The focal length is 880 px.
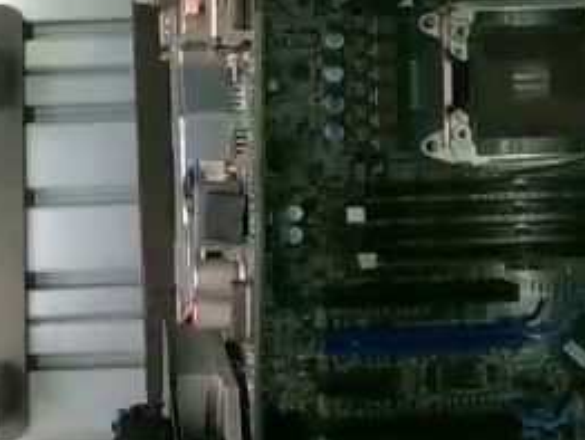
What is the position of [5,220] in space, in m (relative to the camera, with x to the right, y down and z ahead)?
(-0.135, 0.000, 0.401)

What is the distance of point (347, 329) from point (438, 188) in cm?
7.7

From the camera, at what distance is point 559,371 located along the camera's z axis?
16.94 inches

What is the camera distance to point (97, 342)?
1.362 feet

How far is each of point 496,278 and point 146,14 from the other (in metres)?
0.20

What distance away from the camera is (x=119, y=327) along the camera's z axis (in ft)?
1.36

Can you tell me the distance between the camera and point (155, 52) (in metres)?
0.39

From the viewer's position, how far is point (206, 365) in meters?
0.15

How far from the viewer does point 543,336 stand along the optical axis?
0.43 metres

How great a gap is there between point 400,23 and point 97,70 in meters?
0.14

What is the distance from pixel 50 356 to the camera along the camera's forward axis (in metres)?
0.41

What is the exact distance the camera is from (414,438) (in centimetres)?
42.2

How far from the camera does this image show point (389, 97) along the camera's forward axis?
0.40 metres

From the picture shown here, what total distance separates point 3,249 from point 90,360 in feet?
0.22

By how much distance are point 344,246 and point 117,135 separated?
0.387 feet

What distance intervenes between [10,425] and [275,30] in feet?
0.73

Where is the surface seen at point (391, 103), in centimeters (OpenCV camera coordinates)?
(4.3, -5.2, 40.5)

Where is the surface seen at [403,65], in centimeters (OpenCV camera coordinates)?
(4.9, -7.0, 40.9)
